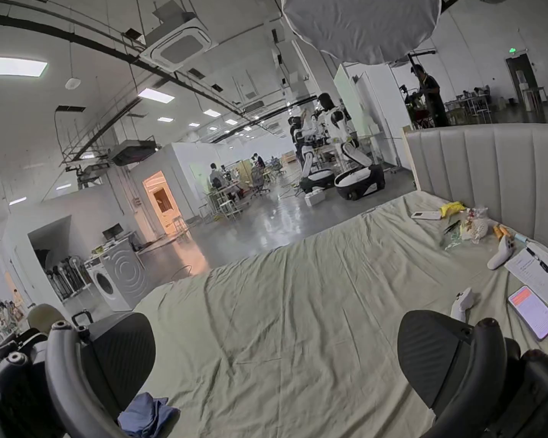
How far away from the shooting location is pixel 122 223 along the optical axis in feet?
23.19

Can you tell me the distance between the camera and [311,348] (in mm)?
518

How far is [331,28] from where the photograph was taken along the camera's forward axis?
842 millimetres

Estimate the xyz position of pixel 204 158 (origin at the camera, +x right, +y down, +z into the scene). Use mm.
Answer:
(-2624, -2247, 7706)

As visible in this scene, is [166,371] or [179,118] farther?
[179,118]

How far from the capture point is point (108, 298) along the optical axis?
234.9 centimetres

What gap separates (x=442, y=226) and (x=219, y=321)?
0.96 meters

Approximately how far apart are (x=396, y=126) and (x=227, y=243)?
3.35 meters

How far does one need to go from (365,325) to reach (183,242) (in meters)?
5.41

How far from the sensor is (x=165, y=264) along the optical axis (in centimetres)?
408.3

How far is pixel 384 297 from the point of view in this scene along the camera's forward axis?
0.57 metres

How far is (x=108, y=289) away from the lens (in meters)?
2.28

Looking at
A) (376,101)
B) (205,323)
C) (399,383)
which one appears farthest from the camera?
(376,101)

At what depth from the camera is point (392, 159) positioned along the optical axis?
3.46 metres

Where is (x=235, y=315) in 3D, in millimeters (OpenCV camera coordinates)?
(-153, 380, 799)

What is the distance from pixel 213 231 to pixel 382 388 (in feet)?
16.42

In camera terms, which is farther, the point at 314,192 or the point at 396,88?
the point at 314,192

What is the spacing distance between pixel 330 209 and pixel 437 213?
7.634ft

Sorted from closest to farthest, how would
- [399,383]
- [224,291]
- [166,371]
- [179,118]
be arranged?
[399,383] < [166,371] < [224,291] < [179,118]

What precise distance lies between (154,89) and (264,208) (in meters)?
3.69

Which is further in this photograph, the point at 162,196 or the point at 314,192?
the point at 162,196

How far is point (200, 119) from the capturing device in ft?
24.21

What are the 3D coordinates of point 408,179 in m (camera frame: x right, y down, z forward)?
(1.934, -0.556, 2.700)
